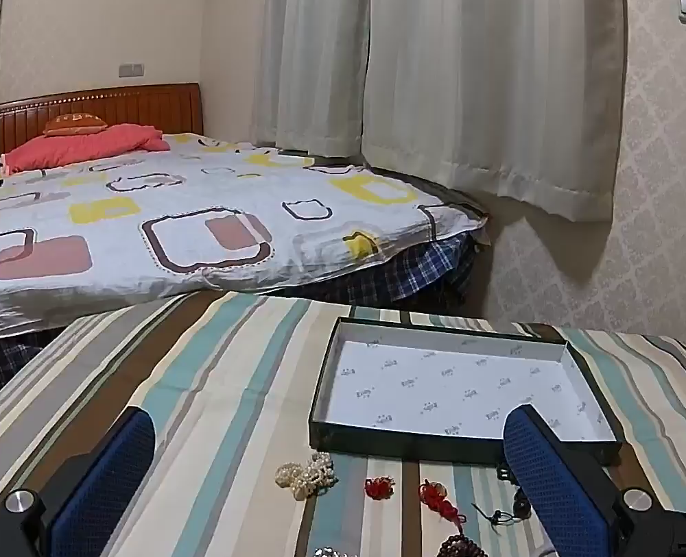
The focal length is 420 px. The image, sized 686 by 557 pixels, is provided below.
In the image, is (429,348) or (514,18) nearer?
(429,348)

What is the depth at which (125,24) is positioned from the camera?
2.108 m

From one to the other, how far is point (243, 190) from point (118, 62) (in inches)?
76.54

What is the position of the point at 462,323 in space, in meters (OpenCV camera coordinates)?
(0.200, 0.075, 0.688)

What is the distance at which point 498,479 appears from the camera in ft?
1.169

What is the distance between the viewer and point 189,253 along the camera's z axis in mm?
780

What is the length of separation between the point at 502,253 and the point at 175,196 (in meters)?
0.953

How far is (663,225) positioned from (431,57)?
0.788m

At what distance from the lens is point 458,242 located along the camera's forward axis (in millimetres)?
1130

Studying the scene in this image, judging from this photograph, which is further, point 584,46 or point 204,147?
point 204,147

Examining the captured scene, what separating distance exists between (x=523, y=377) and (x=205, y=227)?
26.86 inches

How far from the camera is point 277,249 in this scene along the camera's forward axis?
0.888 metres

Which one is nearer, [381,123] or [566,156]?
[566,156]

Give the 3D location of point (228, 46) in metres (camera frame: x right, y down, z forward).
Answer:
(-0.704, -1.460, 2.290)

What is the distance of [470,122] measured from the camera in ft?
3.526

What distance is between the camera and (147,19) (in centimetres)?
219.4

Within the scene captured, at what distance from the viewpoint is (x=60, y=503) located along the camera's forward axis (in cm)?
6.2
